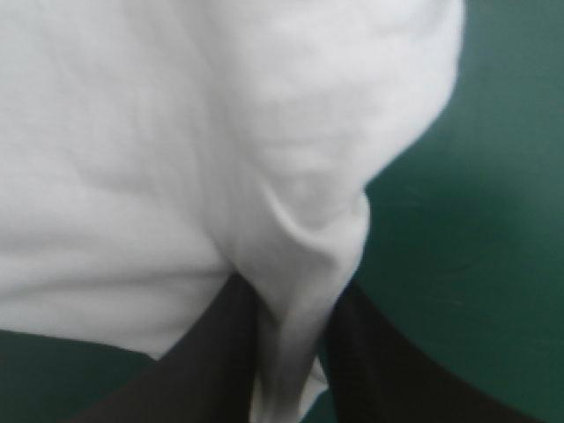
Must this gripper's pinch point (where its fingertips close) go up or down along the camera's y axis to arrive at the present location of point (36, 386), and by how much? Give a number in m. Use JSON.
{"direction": "down", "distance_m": 0.031}

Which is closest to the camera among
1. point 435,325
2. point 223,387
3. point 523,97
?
point 223,387

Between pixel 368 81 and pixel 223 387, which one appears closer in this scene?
pixel 223 387

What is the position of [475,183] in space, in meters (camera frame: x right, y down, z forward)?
(0.046, -0.002, 0.103)

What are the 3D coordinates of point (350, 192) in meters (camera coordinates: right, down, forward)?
(0.017, 0.000, 0.106)

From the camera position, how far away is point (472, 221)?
0.107 m

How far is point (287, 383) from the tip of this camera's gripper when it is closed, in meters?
0.022

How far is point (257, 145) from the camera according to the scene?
0.341ft

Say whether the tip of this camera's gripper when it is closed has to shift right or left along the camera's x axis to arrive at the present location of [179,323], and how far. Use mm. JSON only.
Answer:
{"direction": "left", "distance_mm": 31}

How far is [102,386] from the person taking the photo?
5.47 inches

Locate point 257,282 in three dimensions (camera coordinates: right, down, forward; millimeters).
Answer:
(-6, 24, 116)

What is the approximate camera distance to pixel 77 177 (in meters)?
0.112

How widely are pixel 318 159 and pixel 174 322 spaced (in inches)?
2.53

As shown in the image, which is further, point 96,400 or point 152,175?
point 96,400

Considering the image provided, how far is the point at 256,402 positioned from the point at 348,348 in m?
0.055

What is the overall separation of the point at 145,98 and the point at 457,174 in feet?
0.252

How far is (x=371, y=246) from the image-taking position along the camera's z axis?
112 millimetres

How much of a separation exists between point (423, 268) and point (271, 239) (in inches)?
1.58

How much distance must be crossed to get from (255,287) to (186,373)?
0.042m

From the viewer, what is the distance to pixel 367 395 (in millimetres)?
67

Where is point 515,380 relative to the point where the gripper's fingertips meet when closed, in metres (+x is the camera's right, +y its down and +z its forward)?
(0.065, 0.021, 0.002)

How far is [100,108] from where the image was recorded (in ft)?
0.352

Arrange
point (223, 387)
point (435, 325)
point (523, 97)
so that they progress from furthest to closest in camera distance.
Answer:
point (435, 325) → point (523, 97) → point (223, 387)

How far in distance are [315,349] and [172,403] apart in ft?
0.203

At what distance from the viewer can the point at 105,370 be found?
0.446 ft

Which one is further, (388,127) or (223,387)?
(388,127)

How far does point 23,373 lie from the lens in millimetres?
140
